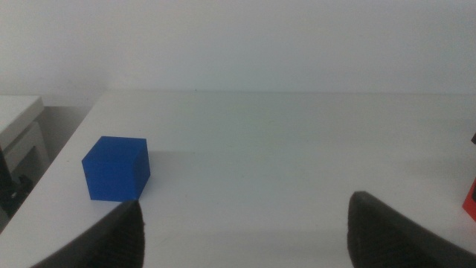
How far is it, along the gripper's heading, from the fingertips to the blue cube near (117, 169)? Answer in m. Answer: About 0.208 m, forward only.
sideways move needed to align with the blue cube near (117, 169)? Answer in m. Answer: Roughly 0.126 m left for the blue cube near (117, 169).
